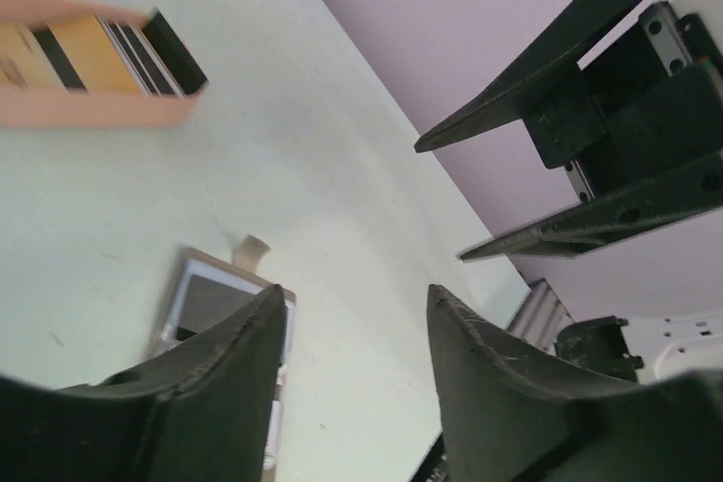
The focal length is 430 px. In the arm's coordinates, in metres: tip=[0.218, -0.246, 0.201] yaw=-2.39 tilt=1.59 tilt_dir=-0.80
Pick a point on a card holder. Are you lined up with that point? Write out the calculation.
Card holder: at (1, 104)
Where the gripper would land if lowered straight down: (158, 435)
Gap right in the image: about -0.164 m
Gap up in the image: about 0.167 m
Image right, in the arm's axes = (cos(yaw), sin(yaw)) = (cos(-2.39), sin(-2.39)) = (-0.731, -0.683)
Image up, in the arm's axes = (-sin(yaw), cos(yaw)) = (0.683, -0.731)
Move = gap right * image right + gap up * image up = -0.164 * (-0.731, -0.683) + 0.167 * (0.683, -0.731) = (0.234, -0.010) m
New position = tip + move = (0.218, -0.246) + (0.234, -0.010) = (0.452, -0.256) m
Distance to move = sqrt(0.234^2 + (-0.010)^2) = 0.234 m
Lined up (within 0.02 m)? 0.234 >= 0.02, so no
